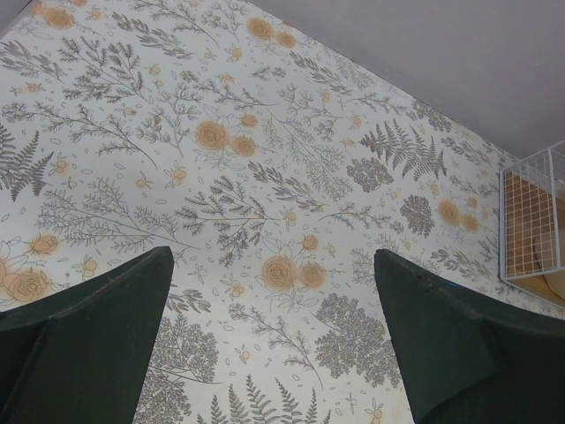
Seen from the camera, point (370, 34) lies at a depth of five hundred twenty-five millimetres.
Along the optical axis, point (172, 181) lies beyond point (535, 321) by three hundred ten millimetres.
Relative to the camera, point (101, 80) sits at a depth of three hundred ninety-three millimetres.
